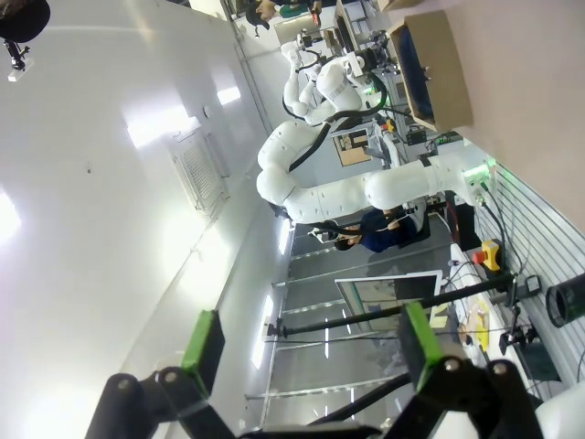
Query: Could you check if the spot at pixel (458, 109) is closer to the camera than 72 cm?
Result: yes
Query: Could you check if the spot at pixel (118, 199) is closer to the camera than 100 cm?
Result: no
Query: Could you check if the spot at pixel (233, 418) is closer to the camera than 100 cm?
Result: no
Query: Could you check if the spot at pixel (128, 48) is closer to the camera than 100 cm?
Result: no
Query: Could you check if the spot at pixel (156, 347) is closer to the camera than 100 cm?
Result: no
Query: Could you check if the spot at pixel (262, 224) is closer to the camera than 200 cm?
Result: no
